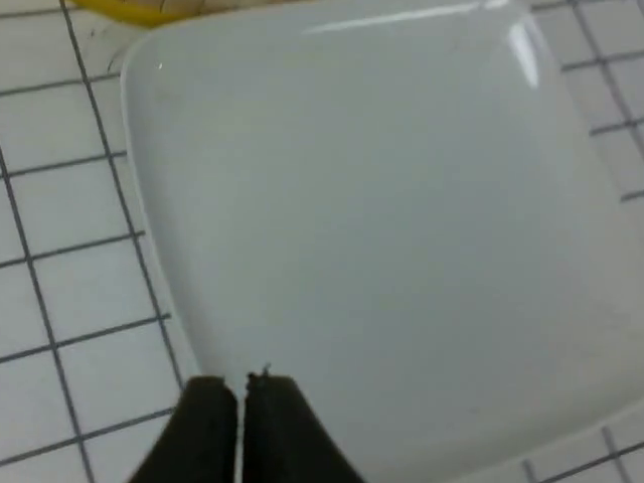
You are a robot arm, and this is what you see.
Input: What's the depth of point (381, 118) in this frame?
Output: around 17.8 inches
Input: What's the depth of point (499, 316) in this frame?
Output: around 17.3 inches
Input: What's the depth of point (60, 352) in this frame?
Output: around 14.5 inches
